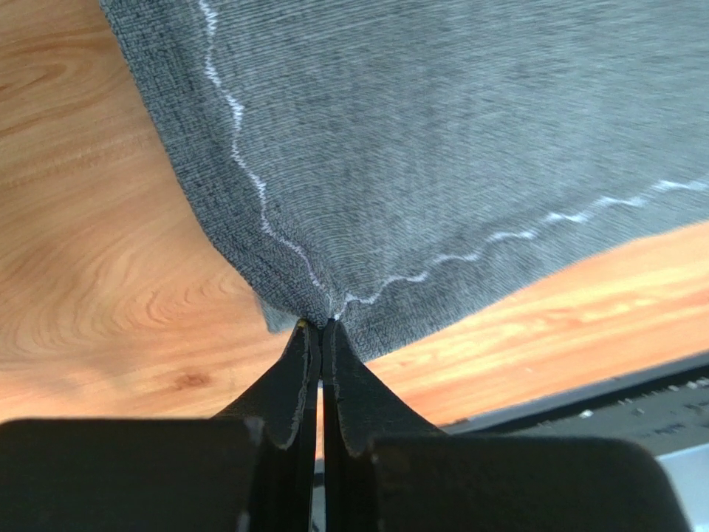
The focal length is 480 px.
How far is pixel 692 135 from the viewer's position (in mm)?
173

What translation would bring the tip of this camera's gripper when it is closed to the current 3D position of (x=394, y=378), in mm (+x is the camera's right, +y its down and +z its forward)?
(30, 37, 98)

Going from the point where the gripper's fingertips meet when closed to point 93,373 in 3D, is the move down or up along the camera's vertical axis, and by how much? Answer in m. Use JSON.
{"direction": "down", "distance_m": 0.025}

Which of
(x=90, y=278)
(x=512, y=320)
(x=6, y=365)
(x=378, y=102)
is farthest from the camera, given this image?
(x=512, y=320)

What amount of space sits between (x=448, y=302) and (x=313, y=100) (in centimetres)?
9.8

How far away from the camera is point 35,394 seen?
0.196 metres

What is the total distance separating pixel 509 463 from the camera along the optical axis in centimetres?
3.2

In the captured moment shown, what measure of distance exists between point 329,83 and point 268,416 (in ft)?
0.305

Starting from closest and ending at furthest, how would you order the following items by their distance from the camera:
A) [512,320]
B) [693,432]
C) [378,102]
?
[378,102] → [512,320] → [693,432]

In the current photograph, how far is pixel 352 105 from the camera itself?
0.138 m

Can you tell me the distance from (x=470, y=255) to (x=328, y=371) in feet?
0.341

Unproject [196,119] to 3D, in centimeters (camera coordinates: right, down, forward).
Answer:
(-4.3, -4.0, 12.8)

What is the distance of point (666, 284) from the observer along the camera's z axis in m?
0.239

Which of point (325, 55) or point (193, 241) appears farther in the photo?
point (193, 241)

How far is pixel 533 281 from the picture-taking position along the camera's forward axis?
202mm

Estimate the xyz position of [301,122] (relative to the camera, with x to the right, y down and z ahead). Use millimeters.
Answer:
(-15, -41, 138)

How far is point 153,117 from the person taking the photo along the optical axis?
0.123 meters

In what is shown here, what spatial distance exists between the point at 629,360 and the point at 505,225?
0.162 m

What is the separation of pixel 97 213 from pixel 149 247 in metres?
0.020

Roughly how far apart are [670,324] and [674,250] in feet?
0.218

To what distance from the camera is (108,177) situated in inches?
5.32

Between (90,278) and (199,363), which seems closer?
(90,278)

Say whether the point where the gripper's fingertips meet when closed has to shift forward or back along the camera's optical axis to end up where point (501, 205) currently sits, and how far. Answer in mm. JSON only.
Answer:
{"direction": "forward", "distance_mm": 29}

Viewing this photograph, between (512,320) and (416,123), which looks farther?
(512,320)

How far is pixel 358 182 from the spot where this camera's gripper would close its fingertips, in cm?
4.9

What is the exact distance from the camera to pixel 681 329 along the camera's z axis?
0.274 metres

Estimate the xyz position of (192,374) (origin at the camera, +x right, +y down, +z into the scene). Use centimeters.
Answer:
(-7.3, 4.8, 21.0)
